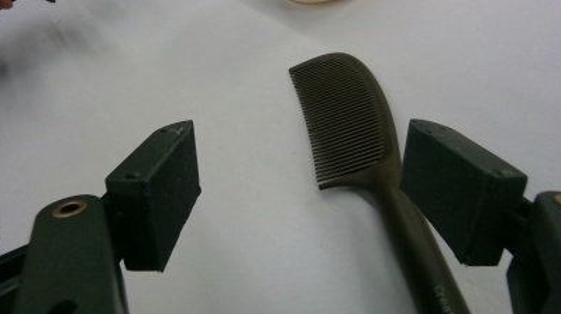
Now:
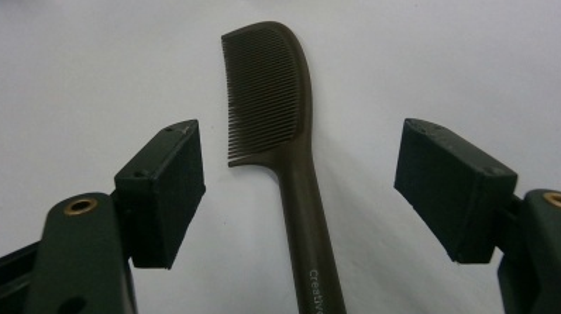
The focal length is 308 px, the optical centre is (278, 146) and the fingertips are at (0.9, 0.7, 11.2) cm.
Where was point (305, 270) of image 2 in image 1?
[429, 286]
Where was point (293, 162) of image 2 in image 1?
[388, 181]
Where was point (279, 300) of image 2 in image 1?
out of view
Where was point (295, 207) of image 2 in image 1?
[401, 225]
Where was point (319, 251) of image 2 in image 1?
[437, 268]
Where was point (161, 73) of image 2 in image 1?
[233, 107]
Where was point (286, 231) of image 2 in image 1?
[393, 251]
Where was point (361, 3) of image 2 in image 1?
[424, 31]
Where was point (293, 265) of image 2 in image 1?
[410, 284]
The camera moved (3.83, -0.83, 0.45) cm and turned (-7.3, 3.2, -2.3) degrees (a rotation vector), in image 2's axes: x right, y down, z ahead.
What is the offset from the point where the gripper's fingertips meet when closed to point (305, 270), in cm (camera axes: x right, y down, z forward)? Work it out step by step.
Same point in image 1: (429, 286)
Lens distortion: small
With the camera's turn undone = (429, 286) rotated by (7.3, -3.2, 2.3) degrees = (397, 243)
Disparity in x = 397 - 305 = 92 px
Pixels from centre = 397 - 278 = 119 px
Depth = (focal length · move right - pixels from centre · move ahead) / disparity = (308 · 3.83 - 119 · 0.45) / 92 = (1179.64 - 53.55) / 92 = 1126.09 / 92 = 12.2 cm
Right of the camera = (x - centre x) · depth / focal length = (305 - 278) · 12.2 / 308 = 1.1 cm
Down from the camera = (y - centre y) · depth / focal length = (270 - 146) · 12.2 / 308 = 4.9 cm
Offset = (right, down, depth) - fingertips = (1.1, 4.9, 12.2) - (0.9, 0.7, 11.2) = (0.2, 4.2, 1.0) cm
Between the fingers? no
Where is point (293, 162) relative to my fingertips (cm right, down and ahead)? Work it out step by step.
Same point in image 1: (388, 181)
Lens distortion: small
With the camera's turn undone = (388, 181) rotated by (7.3, -3.2, 2.3) degrees = (368, 145)
Disparity in x = 368 - 293 = 75 px
Pixels from centre = 368 - 278 = 90 px
Depth = (focal length · move right - pixels from centre · move ahead) / disparity = (308 · 3.83 - 90 · 0.45) / 75 = (1179.64 - 40.5) / 75 = 1139.14 / 75 = 15.2 cm
Right of the camera = (x - centre x) · depth / focal length = (293 - 278) · 15.2 / 308 = 0.7 cm
Down from the camera = (y - centre y) · depth / focal length = (162 - 146) · 15.2 / 308 = 0.8 cm
Offset = (right, down, depth) - fingertips = (0.7, 0.8, 15.2) - (0.9, 0.7, 11.2) = (-0.2, 0.1, 4.0) cm
Between the fingers? no
